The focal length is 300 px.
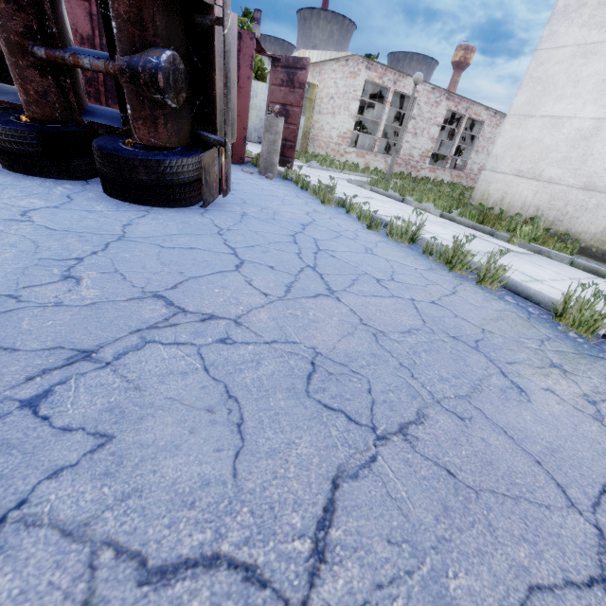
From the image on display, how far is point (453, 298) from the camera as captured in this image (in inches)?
117

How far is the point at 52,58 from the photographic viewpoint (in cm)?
347

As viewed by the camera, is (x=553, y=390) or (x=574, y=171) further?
(x=574, y=171)

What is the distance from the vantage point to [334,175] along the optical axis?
490 inches

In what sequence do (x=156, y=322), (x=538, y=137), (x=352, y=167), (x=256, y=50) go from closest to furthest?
(x=156, y=322), (x=538, y=137), (x=256, y=50), (x=352, y=167)

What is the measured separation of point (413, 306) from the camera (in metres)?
2.64

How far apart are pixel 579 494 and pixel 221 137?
15.6 ft

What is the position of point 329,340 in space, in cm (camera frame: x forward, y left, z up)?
(193, -17, -24)

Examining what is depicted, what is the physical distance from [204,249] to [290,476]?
89.2 inches

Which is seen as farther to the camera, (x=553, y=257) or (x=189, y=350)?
(x=553, y=257)

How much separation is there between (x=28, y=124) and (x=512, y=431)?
5737 mm

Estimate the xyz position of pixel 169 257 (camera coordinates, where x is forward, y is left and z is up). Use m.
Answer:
(2.56, 1.13, 0.39)

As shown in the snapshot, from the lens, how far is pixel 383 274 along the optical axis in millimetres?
3211

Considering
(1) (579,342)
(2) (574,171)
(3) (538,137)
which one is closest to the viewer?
(1) (579,342)

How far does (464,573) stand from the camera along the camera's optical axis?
95cm

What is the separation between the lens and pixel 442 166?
67.8ft

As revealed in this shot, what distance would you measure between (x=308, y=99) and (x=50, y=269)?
65.5 feet

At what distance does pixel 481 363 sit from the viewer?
6.72 feet

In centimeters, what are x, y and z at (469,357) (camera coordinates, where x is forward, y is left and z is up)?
(208, -114, -37)

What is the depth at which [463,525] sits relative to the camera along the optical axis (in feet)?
3.54

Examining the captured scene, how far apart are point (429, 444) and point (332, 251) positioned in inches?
99.9

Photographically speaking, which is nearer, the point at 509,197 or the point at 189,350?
the point at 189,350

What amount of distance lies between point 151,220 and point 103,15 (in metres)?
2.23
